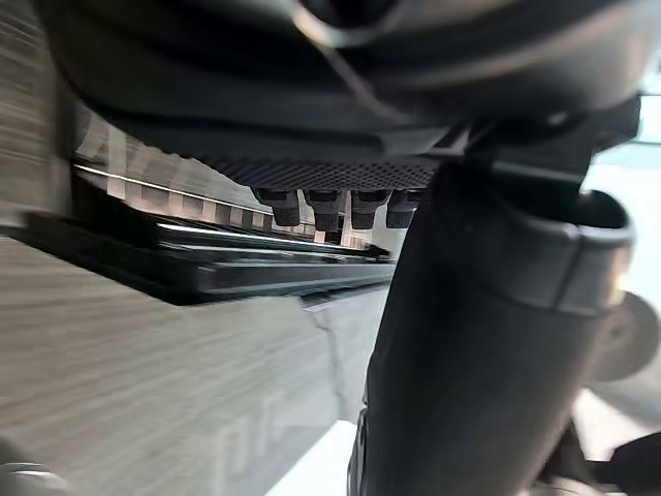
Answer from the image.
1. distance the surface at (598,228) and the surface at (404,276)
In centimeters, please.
3.2 cm
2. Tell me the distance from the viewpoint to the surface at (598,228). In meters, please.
0.045 m
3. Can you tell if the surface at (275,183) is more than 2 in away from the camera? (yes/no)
yes
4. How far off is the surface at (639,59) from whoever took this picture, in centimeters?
3.9 cm
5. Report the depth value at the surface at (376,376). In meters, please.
0.072 m
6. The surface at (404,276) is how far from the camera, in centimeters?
6.5 cm
